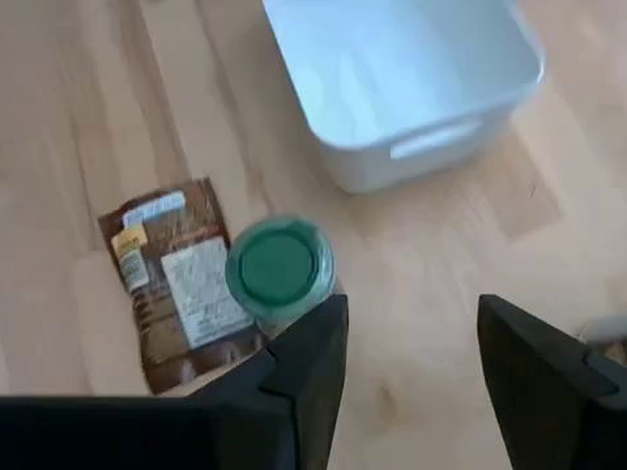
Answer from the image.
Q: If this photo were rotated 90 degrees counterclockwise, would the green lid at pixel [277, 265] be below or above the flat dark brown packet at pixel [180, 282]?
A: above
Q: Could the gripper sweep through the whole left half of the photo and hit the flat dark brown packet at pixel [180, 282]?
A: yes
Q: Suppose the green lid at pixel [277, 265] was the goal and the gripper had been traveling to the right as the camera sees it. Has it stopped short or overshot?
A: overshot
